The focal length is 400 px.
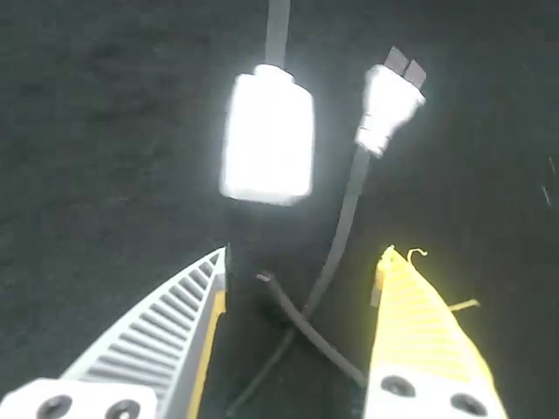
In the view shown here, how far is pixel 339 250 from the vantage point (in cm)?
17.6

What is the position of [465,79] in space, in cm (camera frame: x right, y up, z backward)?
(11.1, 7.2, -22.8)

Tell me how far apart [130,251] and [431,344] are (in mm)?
110

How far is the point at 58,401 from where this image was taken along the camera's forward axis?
0.233ft

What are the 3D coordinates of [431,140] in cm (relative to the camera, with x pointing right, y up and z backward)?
(8.4, 3.4, -20.8)

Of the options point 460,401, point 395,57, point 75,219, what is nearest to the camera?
point 460,401

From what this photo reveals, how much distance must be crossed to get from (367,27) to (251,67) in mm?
75

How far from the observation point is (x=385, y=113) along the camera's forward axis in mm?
198

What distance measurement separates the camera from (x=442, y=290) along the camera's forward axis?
0.604ft

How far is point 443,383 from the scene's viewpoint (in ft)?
0.245

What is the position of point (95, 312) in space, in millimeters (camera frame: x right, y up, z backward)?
(-63, -39, -144)

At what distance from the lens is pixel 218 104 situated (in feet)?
0.594

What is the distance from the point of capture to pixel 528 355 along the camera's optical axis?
186 mm

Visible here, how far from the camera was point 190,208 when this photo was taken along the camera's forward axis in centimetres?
16.4

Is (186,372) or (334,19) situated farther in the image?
(334,19)

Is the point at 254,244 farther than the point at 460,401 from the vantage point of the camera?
Yes

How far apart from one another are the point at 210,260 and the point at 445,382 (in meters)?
0.073

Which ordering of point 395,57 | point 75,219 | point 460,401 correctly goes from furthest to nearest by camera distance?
point 395,57 > point 75,219 > point 460,401

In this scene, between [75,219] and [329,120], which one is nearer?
[75,219]

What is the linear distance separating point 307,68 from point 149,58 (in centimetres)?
7.6

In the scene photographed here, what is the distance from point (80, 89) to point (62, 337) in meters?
0.098

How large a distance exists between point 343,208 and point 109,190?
3.96 inches

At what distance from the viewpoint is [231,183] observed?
0.528ft
